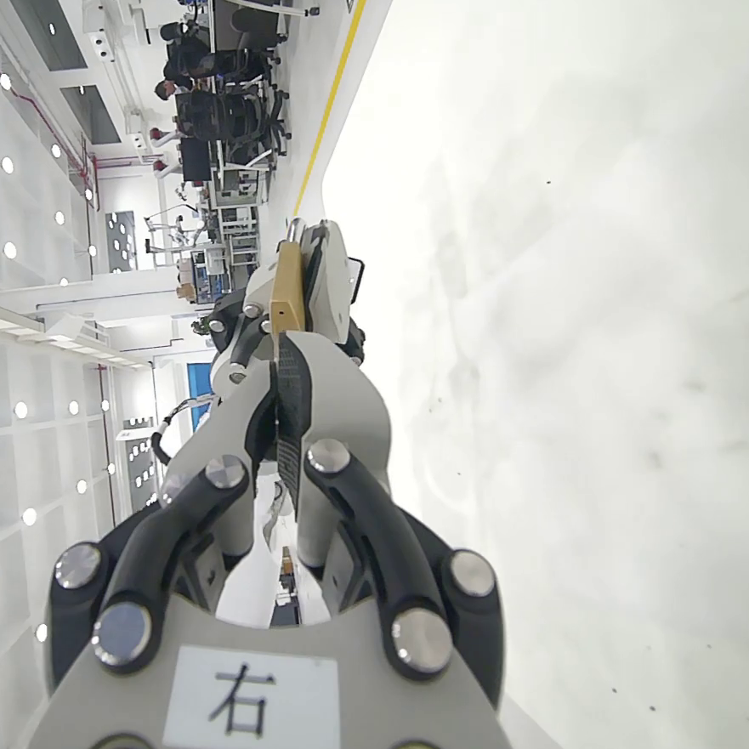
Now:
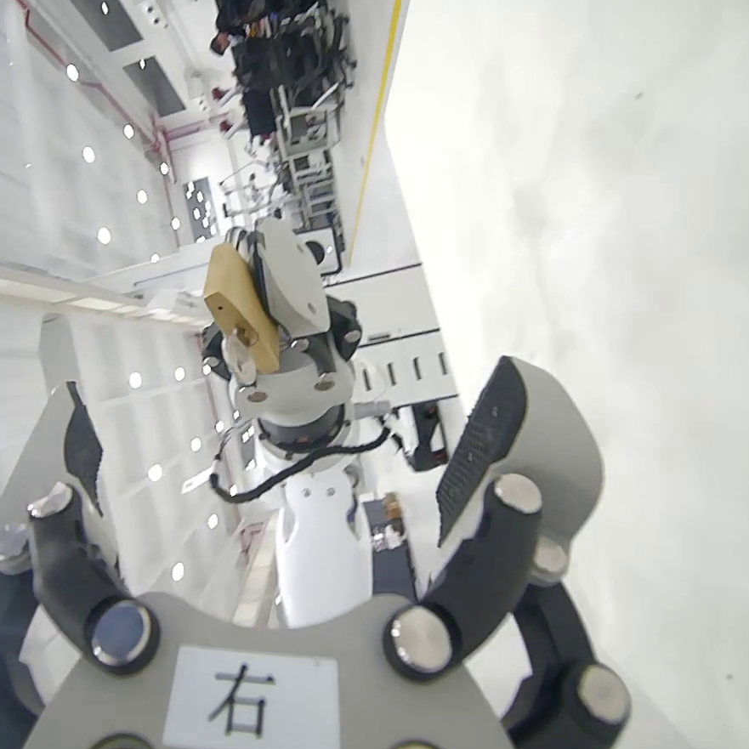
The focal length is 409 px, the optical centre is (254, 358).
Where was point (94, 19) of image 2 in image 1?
[39, 37]
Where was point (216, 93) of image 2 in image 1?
[154, 134]
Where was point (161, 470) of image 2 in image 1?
[36, 514]
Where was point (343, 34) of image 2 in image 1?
[282, 107]
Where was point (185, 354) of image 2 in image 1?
[83, 388]
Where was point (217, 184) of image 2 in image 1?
[142, 219]
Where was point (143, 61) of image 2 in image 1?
[83, 88]
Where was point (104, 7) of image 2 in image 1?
[51, 27]
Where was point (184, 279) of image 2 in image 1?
[94, 308]
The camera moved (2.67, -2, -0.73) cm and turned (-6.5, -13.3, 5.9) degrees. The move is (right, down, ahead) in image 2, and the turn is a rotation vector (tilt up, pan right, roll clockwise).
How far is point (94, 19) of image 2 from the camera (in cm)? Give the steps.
Same point in image 1: (39, 37)
Lens distortion: too large to triangulate
Estimated depth ≈ 566.7 cm
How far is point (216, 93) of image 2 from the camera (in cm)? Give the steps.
Same point in image 1: (154, 134)
Lens distortion: small
With the camera's turn undone = (154, 134) rotated by (6.5, 13.3, -5.9) degrees = (222, 87)
Shift in x = 222 - 216 = 6 px, too small to triangulate
Estimated depth ≈ 627.5 cm
